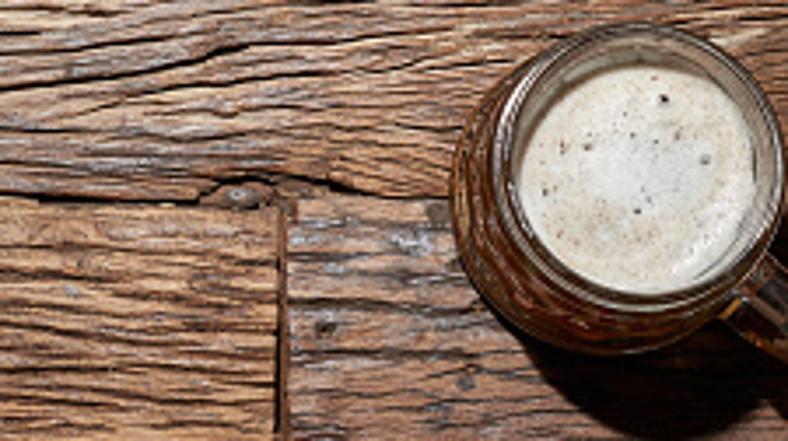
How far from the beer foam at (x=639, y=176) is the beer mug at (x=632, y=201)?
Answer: 0.8 cm
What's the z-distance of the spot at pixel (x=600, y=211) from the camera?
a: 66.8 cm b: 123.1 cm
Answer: a
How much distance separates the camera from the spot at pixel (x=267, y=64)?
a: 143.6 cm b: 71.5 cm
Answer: b
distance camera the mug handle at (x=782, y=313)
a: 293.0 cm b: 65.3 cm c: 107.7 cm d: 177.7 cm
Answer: b
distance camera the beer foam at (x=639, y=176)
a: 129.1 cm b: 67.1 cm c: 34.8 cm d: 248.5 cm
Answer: b
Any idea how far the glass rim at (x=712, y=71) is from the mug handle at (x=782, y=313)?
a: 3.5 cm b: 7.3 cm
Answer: b
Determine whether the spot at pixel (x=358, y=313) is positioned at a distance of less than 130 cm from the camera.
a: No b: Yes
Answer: b
